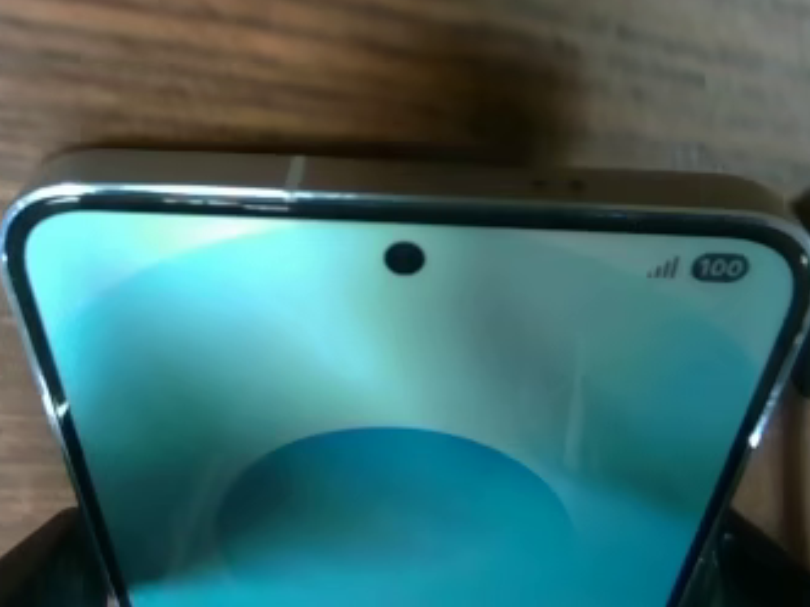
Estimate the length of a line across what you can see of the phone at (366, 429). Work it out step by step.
Real size ≈ 6.6 cm
Edges: (57, 429), (759, 429)
Size in the image = 759 − 57 = 702 px
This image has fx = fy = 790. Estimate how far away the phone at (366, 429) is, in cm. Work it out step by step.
Distance from the camera = focal length × real size / size in the image = 790 × 6.6 / 702 = 7.4 cm
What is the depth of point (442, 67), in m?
0.072
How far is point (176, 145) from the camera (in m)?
0.071
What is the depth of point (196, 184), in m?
0.062
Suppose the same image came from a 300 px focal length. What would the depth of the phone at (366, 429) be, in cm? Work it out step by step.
Distance from the camera = focal length × real size / size in the image = 300 × 6.6 / 702 = 2.8 cm
